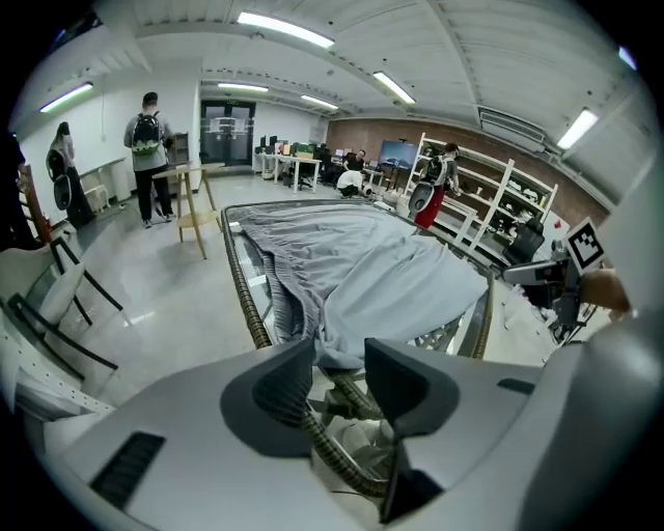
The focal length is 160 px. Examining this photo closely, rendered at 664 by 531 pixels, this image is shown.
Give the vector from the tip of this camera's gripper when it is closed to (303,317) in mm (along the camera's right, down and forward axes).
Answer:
(-40, -1, 41)

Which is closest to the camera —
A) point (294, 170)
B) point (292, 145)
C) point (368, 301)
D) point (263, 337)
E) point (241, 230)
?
point (263, 337)

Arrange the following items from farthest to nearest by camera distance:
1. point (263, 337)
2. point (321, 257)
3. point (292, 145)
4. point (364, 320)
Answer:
point (292, 145) → point (321, 257) → point (364, 320) → point (263, 337)

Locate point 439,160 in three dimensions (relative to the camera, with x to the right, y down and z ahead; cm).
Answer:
(134.6, -136.3, 158.3)

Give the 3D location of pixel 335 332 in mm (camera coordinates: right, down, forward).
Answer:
(0, 65, 146)

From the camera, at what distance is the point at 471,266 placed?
1.265 ft

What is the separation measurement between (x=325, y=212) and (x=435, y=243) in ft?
1.152

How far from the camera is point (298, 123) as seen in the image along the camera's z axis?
410.1 cm

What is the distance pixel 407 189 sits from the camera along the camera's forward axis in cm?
351.8

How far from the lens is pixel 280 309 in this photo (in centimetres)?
15.4

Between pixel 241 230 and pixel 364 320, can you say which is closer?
pixel 364 320

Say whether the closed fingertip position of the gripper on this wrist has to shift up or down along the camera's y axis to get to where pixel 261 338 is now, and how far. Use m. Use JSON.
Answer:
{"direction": "down", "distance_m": 0.022}

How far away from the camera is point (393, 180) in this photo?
405.5 centimetres

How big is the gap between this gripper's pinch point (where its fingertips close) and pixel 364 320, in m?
0.072

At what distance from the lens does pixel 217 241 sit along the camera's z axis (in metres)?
1.342

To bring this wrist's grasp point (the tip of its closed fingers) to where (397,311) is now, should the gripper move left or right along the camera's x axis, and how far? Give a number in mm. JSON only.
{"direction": "right", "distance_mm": 76}

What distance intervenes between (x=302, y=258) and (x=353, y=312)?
0.123 m

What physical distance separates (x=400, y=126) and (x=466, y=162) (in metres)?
2.160

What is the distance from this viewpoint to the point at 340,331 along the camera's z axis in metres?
0.152

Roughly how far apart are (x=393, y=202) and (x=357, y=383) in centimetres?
365.8

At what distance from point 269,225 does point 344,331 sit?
0.870 ft

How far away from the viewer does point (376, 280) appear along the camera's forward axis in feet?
0.771

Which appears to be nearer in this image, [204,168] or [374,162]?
[204,168]

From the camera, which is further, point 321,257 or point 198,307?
point 198,307

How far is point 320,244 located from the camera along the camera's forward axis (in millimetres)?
285

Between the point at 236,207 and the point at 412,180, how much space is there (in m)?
4.290

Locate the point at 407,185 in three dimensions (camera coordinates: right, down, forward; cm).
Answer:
(179.4, -200.7, 346.9)
